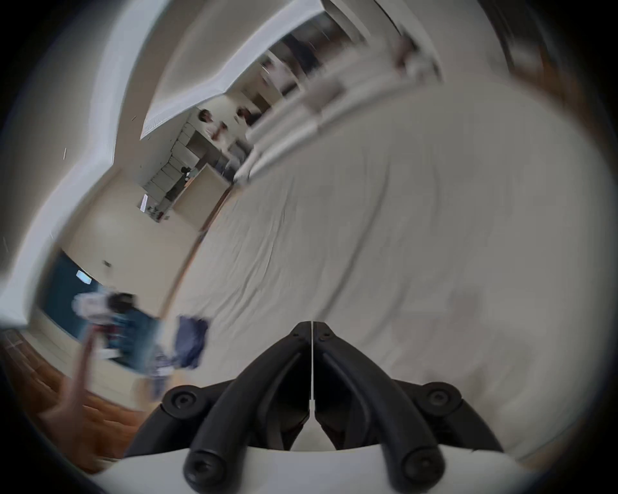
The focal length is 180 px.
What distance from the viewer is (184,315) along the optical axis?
690mm

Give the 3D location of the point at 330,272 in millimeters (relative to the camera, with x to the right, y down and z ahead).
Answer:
(41, 49, 346)

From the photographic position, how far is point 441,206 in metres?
0.261

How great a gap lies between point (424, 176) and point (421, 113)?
344 mm

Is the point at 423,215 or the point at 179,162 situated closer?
the point at 423,215

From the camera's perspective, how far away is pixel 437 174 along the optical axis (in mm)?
294

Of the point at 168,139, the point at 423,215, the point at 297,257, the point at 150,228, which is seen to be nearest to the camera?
the point at 423,215

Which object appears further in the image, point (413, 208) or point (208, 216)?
point (208, 216)

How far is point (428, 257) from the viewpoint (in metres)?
0.241

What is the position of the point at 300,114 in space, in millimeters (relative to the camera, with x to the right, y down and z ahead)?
(-107, -1673, 1928)

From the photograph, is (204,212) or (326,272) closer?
(326,272)

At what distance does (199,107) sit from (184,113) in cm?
59.7

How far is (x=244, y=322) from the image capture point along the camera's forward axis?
0.414 meters

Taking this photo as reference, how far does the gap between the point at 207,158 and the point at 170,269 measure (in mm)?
4106

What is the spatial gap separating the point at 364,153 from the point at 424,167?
8.45 inches

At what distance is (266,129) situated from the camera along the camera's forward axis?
2.195 meters

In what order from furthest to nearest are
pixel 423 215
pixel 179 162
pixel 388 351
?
pixel 179 162 > pixel 423 215 > pixel 388 351

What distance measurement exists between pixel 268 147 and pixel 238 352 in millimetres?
2632

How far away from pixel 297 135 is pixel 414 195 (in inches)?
78.23

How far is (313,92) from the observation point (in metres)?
1.618

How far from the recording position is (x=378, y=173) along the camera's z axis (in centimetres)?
40.7

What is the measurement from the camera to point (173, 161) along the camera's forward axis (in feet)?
16.337

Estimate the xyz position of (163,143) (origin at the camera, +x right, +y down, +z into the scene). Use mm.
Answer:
(-3862, -2753, 3338)
